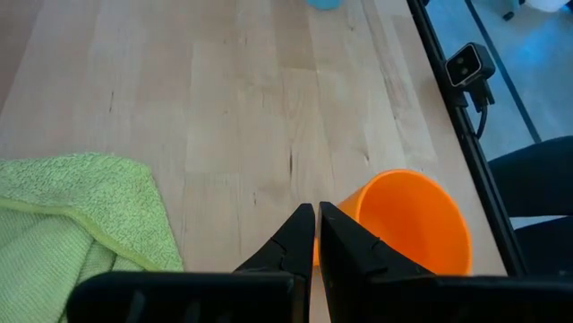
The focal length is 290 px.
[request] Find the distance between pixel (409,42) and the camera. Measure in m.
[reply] 0.42
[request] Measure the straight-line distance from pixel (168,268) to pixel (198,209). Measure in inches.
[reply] 2
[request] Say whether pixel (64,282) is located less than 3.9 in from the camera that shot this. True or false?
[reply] False
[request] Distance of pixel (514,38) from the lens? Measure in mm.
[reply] 2094
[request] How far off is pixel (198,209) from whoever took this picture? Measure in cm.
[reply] 24
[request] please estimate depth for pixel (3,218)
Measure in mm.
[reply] 188
